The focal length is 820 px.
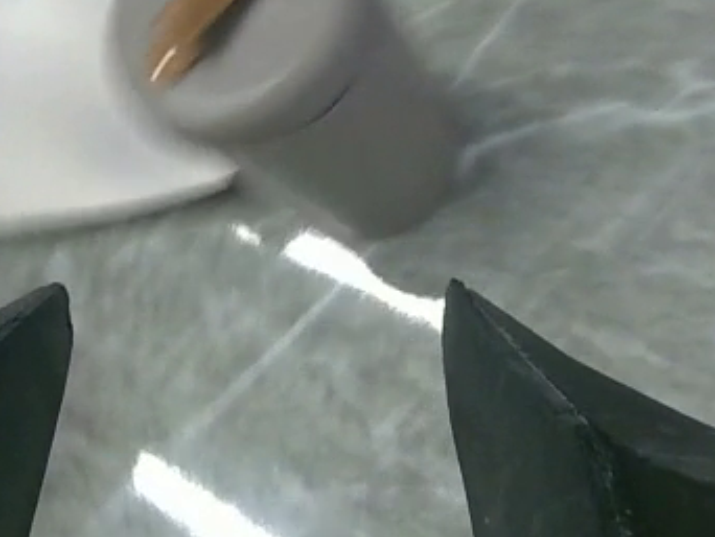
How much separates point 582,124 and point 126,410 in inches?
11.19

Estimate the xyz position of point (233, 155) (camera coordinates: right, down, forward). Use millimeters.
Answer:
(-47, -43, 305)

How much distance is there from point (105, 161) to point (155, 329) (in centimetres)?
10.6

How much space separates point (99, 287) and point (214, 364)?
0.306 ft

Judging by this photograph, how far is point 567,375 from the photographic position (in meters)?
0.104

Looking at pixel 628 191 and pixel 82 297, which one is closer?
pixel 628 191

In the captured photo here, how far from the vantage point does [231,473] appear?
426 millimetres

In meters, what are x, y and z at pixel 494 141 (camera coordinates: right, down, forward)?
(0.068, -0.065, 0.418)

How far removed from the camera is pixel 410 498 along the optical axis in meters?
0.394

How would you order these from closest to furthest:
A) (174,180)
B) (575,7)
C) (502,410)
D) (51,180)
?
(502,410) → (575,7) → (174,180) → (51,180)

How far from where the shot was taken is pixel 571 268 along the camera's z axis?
1.289 feet

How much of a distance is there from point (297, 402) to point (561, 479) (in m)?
0.342

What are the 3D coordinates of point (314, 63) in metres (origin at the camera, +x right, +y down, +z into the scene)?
(-0.015, -0.070, 0.278)

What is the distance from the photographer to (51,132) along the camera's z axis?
501 millimetres

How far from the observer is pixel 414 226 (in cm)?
42.2

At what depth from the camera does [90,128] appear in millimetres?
491

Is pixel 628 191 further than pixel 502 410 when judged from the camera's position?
Yes

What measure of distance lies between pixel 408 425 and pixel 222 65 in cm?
20.1

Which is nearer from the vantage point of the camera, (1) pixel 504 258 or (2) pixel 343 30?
(2) pixel 343 30

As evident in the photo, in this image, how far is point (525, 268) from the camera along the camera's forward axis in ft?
1.312

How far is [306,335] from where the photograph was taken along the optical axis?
16.88 inches

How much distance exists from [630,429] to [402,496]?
32.1cm

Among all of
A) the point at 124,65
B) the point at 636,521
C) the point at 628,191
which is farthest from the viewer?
the point at 628,191
